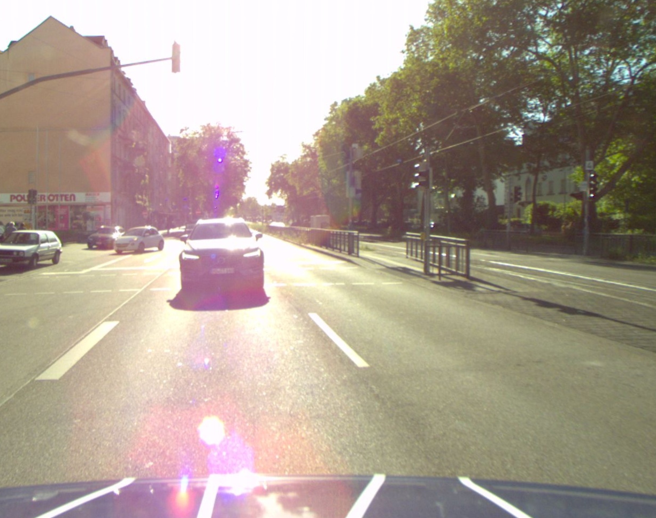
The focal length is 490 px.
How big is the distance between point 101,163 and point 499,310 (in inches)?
1765

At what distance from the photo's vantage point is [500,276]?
14819mm

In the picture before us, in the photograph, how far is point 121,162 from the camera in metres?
48.2

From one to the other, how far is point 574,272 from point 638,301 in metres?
5.41

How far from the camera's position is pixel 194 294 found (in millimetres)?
11056

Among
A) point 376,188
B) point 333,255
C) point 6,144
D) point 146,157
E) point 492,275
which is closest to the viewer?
point 492,275

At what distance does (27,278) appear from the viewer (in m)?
14.4

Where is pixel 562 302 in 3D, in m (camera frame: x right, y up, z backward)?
(4.17, -0.78, -10.49)

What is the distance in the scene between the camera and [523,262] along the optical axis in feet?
64.3

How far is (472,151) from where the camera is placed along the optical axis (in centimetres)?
4455

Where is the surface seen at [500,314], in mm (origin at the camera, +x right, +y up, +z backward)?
(2681, -897, -9053)

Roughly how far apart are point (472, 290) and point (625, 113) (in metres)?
23.6

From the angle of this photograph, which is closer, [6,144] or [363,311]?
[363,311]

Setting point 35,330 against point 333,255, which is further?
point 333,255

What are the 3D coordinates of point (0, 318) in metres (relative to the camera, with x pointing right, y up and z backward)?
(-6.25, -1.17, -8.20)

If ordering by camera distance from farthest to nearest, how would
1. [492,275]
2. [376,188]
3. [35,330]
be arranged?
[376,188] > [492,275] > [35,330]

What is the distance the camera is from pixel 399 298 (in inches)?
429

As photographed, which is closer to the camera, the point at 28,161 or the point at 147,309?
the point at 147,309

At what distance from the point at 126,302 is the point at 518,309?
7558mm

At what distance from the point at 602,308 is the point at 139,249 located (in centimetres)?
2240

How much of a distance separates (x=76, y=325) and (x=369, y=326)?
488 centimetres

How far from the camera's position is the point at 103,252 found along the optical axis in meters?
27.2

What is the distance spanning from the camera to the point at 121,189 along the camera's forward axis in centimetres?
4885
